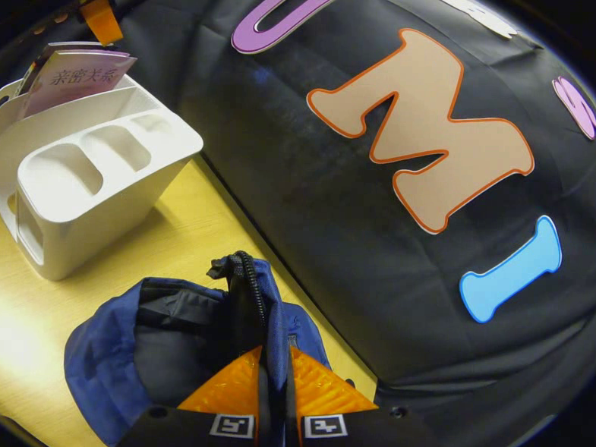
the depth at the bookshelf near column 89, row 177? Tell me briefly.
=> Looks like 19.7 centimetres.
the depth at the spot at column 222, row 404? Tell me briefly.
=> Looks like 6.5 centimetres.
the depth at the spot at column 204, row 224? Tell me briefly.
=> Looks like 51.8 centimetres.
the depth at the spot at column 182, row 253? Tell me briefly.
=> Looks like 42.2 centimetres.
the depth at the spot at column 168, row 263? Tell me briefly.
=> Looks like 38.2 centimetres.
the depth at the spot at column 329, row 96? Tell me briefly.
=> Looks like 39.4 centimetres.
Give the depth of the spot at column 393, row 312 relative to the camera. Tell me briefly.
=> About 52.3 centimetres from the camera.
